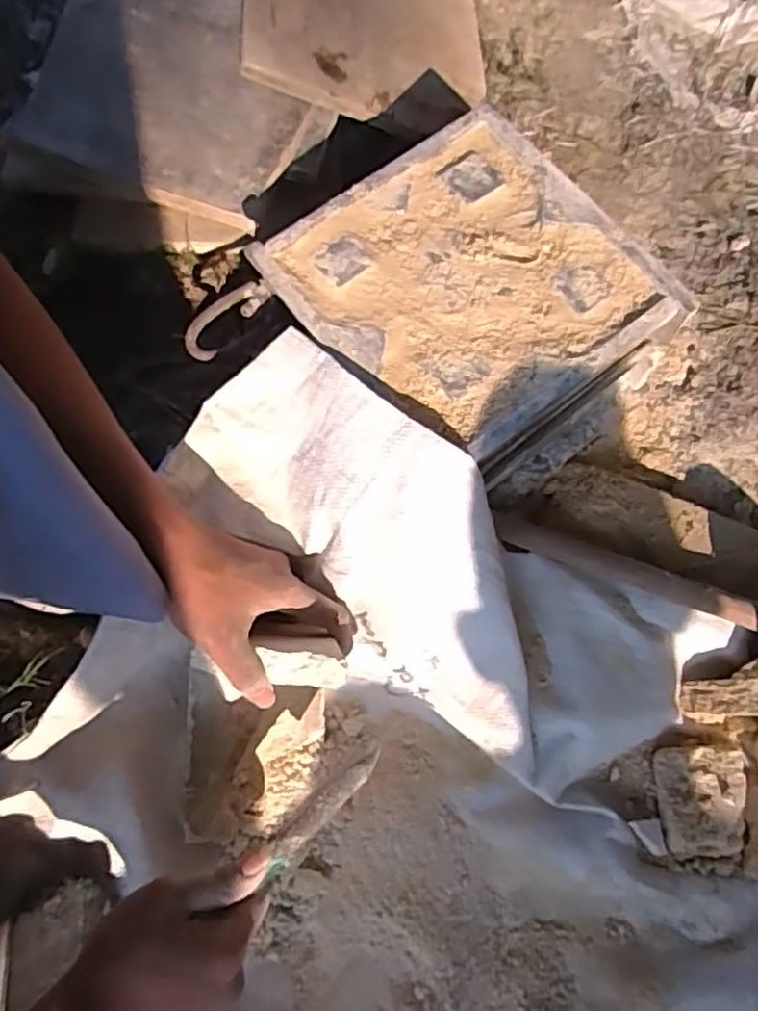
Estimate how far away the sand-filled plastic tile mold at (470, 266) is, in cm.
47.7
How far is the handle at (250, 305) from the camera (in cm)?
53.2
